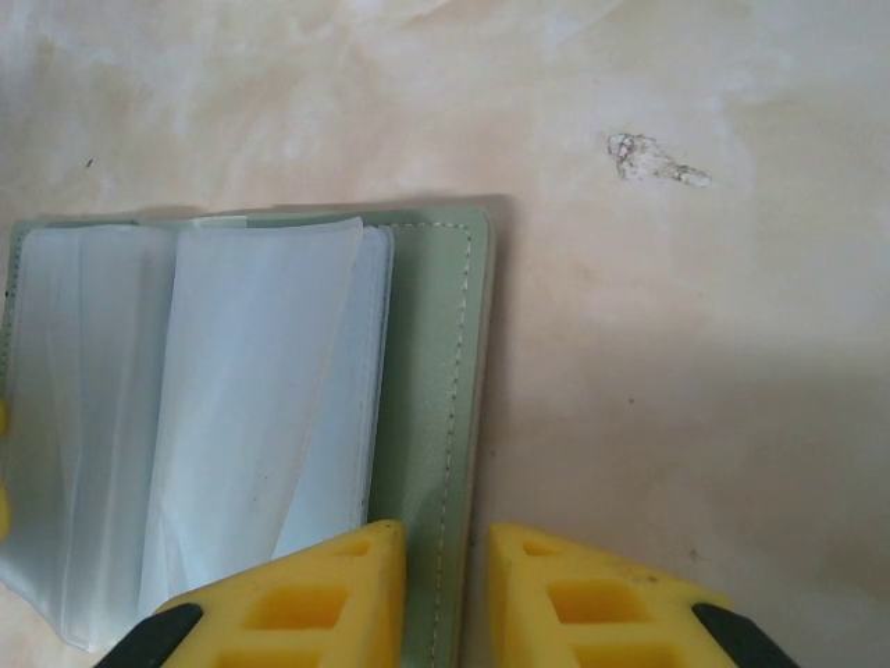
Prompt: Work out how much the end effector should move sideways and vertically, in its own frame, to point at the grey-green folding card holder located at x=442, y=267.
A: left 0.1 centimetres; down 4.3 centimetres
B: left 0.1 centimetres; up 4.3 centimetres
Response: B: left 0.1 centimetres; up 4.3 centimetres

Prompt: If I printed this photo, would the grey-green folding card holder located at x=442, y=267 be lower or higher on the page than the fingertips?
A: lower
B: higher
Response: B: higher

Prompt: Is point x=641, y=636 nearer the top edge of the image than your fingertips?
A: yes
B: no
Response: B: no

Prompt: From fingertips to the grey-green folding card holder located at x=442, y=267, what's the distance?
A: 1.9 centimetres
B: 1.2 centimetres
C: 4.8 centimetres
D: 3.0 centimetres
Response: C: 4.8 centimetres

